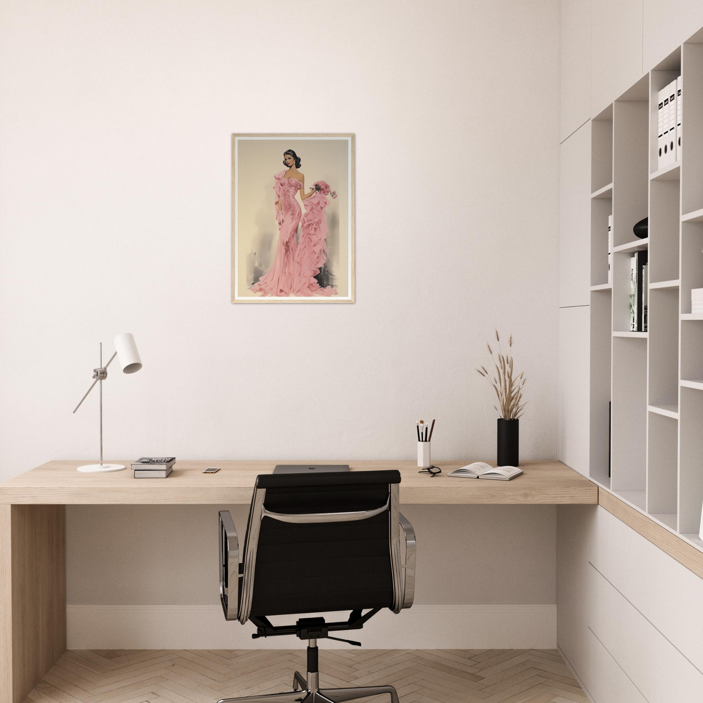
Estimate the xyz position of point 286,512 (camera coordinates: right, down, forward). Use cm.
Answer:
(-19, 47, 188)

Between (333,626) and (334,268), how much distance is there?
1.54 m

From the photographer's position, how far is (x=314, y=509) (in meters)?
1.89

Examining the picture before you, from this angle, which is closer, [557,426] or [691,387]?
[691,387]

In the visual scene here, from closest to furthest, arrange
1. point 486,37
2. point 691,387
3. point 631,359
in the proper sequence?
point 691,387 → point 631,359 → point 486,37

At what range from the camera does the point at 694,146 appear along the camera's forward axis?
5.89ft

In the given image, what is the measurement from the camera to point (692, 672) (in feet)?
5.53

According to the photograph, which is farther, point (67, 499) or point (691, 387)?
point (67, 499)

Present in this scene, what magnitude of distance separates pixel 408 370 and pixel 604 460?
91 centimetres

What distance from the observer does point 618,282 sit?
7.61ft

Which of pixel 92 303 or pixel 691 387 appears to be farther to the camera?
pixel 92 303

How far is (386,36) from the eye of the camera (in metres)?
2.92

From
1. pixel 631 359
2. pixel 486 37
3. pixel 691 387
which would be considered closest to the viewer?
pixel 691 387

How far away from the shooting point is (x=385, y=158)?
2943 millimetres

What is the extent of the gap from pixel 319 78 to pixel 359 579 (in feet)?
7.09

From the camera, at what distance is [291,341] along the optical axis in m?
2.96

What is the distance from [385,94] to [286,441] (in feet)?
5.39

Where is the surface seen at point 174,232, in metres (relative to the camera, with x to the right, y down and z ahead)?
(-0.81, -0.54, 2.95)

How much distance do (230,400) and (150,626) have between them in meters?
1.10

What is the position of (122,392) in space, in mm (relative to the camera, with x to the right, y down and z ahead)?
(-1048, 187, 2957)

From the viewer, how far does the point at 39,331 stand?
2.95 meters

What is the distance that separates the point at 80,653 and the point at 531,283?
104 inches

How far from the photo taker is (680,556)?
1.76 meters
